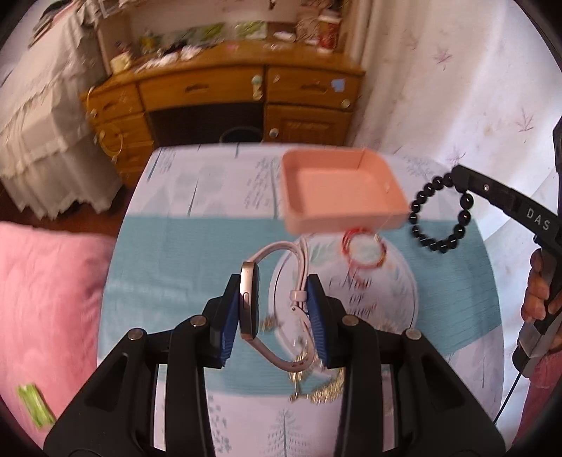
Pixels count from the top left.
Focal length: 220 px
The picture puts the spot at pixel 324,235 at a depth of 11.8 inches.
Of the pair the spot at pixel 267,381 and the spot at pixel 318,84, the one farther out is the spot at pixel 318,84.
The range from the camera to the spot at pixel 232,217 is 12.2 inches.
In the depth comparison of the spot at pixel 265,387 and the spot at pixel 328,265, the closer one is the spot at pixel 265,387.
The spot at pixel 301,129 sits 32.3 inches from the camera.
